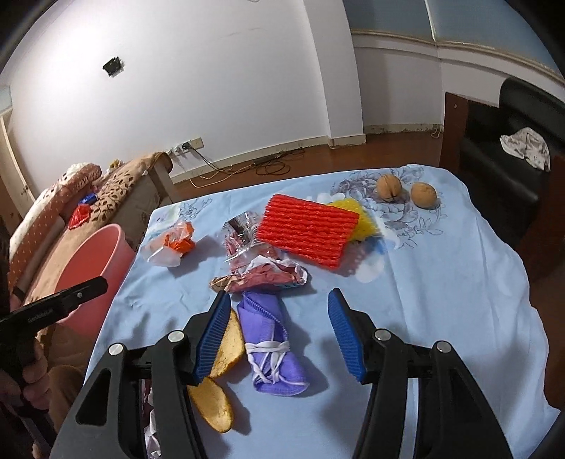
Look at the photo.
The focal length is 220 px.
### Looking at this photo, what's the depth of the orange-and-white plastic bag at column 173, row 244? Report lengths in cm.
about 25.0 cm

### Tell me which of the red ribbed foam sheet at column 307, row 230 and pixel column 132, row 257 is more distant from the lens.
pixel column 132, row 257

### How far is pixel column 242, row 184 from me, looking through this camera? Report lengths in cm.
about 145.0 cm

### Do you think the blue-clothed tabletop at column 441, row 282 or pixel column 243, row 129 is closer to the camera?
the blue-clothed tabletop at column 441, row 282

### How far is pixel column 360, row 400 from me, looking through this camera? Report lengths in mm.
about 122 mm

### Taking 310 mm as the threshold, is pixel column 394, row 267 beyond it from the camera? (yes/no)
no

